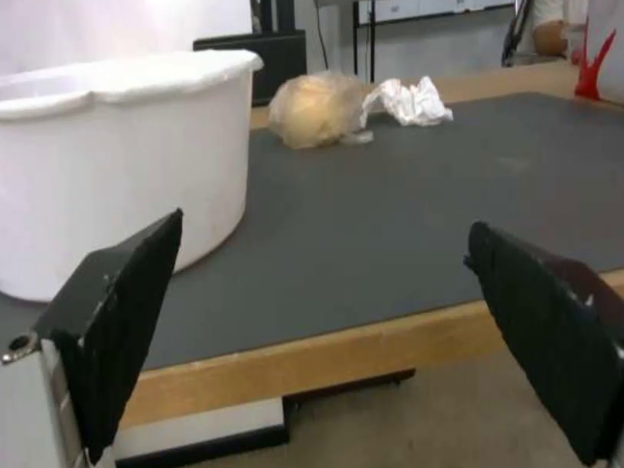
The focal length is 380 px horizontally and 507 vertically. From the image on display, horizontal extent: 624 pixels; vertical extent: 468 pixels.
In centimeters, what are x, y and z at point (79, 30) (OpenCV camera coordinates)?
(-45.5, -30.0, 71.1)

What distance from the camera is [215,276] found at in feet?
0.794

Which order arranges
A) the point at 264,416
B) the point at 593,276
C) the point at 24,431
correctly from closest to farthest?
the point at 24,431
the point at 593,276
the point at 264,416

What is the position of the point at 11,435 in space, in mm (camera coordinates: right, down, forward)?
(-50, 25, 59)

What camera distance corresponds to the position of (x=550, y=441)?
1078 millimetres

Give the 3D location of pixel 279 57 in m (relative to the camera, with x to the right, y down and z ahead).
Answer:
(-0.060, -0.238, 0.674)

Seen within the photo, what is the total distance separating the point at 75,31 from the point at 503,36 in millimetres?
3498

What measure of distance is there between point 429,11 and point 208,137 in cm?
318.3

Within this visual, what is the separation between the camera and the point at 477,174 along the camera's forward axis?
1.146 feet

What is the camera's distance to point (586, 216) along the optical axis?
27.5 cm

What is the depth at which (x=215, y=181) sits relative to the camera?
24.0 centimetres

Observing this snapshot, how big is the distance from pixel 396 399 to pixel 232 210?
1090mm

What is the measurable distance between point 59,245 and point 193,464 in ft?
3.334

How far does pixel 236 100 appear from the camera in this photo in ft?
0.781

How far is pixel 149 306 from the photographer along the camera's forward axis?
0.343 ft

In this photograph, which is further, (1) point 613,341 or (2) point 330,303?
(2) point 330,303

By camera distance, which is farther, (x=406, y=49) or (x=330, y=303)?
(x=406, y=49)

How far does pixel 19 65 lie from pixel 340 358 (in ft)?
2.728

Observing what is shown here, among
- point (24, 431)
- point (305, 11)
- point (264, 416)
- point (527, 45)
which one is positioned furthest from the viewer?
point (305, 11)

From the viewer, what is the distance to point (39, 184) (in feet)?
0.608

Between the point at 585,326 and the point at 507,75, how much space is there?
32.26 inches

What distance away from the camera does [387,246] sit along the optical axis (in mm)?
261

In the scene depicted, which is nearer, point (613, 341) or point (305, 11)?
point (613, 341)
